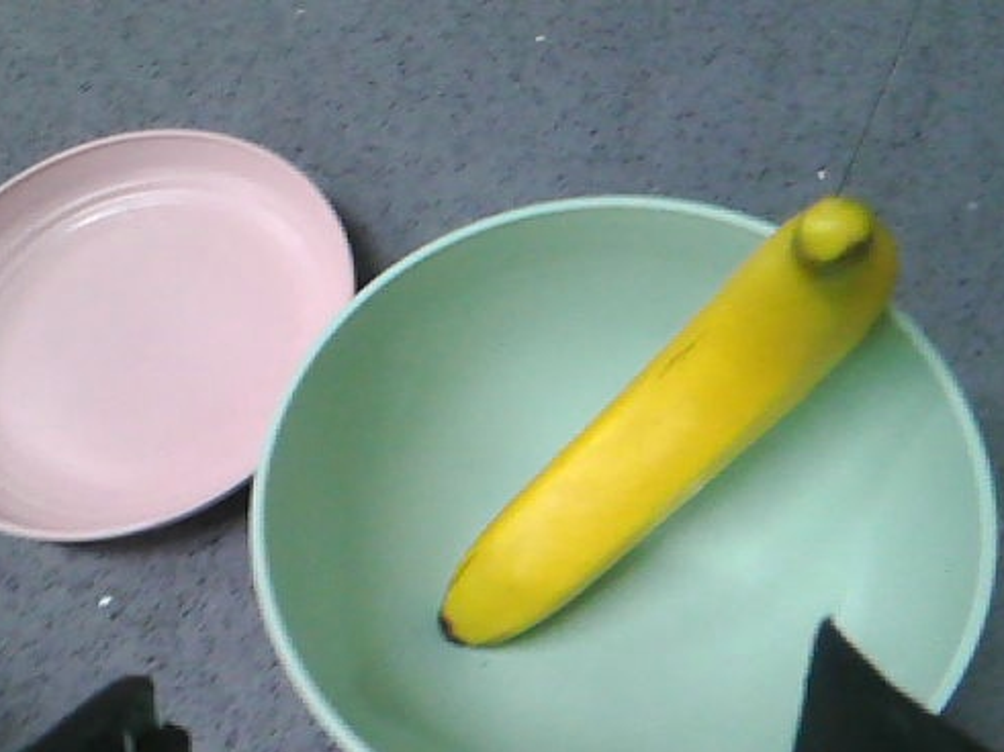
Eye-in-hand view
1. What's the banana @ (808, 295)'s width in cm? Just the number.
3.7
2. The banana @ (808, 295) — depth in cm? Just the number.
25.4
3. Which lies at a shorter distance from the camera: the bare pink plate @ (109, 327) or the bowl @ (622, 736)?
bowl
